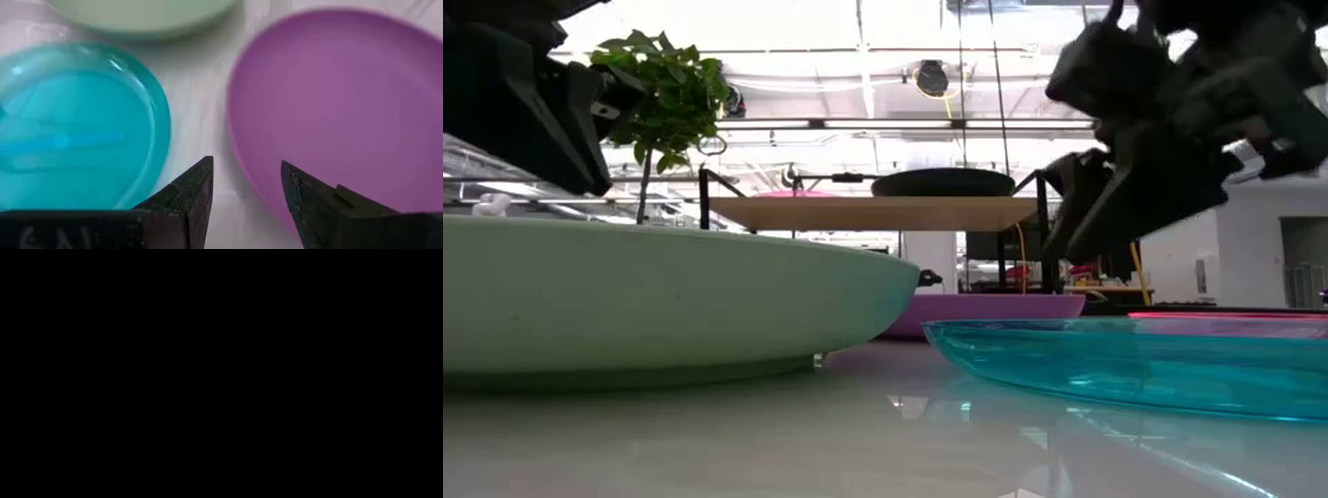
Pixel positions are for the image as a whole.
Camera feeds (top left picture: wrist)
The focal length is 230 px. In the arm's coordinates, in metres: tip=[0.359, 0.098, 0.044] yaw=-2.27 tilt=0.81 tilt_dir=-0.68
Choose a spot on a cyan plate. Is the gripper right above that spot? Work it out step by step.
Cyan plate: pixel (77, 124)
Spot straight below the gripper: (240, 183)
Gap right in the image: about -0.115 m
Gap up in the image: about 0.039 m
Image right, in the arm's axes = (cos(yaw), sin(yaw)) = (cos(-2.27), sin(-2.27)) = (-0.644, -0.765)
Image up, in the arm's axes = (-sin(yaw), cos(yaw)) = (0.765, -0.644)
Move = gap right * image right + gap up * image up = -0.115 * (-0.644, -0.765) + 0.039 * (0.765, -0.644) = (0.104, 0.063) m
Goal = tip + move = (0.359, 0.098) + (0.104, 0.063) = (0.463, 0.161) m
Distance to move = sqrt(0.104^2 + 0.063^2) = 0.122 m
Lined up (within 0.02 m)? 0.122 >= 0.02, so no
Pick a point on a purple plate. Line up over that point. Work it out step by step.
Purple plate: pixel (339, 103)
Spot straight below the gripper: (240, 183)
Gap right in the image: about 0.081 m
Gap up in the image: about 0.061 m
Image right, in the arm's axes = (cos(yaw), sin(yaw)) = (cos(-2.27), sin(-2.27)) = (-0.644, -0.765)
Image up, in the arm's axes = (-sin(yaw), cos(yaw)) = (0.765, -0.644)
Move = gap right * image right + gap up * image up = 0.081 * (-0.644, -0.765) + 0.061 * (0.765, -0.644) = (-0.005, -0.101) m
Goal = tip + move = (0.359, 0.098) + (-0.005, -0.101) = (0.354, -0.003) m
Distance to move = sqrt((-0.005)^2 + (-0.101)^2) = 0.101 m
Lined up before the move (within 0.02 m)? 0.101 >= 0.02, so no
